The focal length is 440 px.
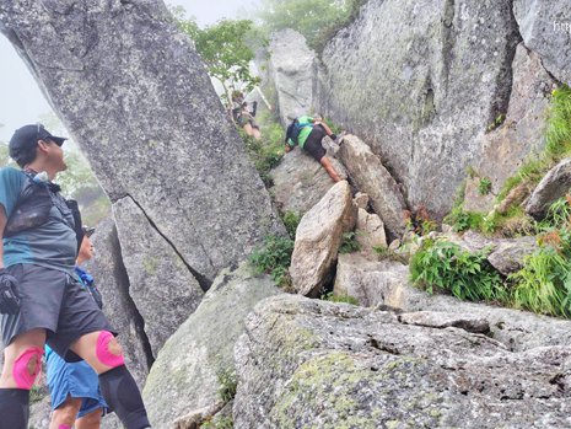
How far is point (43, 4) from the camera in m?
9.53

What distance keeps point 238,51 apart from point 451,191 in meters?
9.33

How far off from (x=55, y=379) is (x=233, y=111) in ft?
39.7

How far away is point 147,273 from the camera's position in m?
9.91

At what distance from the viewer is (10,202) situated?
4.67 m

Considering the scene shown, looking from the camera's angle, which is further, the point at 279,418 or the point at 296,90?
the point at 296,90

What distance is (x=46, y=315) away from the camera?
4.33 metres

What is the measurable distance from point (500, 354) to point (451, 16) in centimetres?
782

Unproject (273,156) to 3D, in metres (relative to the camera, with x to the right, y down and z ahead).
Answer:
(-0.33, -1.65, 12.68)

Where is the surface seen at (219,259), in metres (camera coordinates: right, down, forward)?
(-1.44, 1.00, 9.89)

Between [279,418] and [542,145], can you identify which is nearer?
[279,418]

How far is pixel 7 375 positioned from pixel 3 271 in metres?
0.93

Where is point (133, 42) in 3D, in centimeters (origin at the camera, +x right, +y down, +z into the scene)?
(-329, -375, 992)

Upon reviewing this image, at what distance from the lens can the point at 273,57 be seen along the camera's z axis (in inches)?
923

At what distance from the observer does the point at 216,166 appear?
10.0 metres

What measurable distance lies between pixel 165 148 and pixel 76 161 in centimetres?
2140

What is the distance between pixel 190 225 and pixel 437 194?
5337mm

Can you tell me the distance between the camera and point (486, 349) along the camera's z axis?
320 cm

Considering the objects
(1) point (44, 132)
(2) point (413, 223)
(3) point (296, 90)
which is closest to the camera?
(1) point (44, 132)

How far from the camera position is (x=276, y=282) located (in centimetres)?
864

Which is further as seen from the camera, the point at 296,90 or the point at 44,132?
the point at 296,90

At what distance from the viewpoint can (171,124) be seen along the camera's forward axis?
9.92 metres

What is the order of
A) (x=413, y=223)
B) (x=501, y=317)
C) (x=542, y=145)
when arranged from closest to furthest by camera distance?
(x=501, y=317)
(x=542, y=145)
(x=413, y=223)
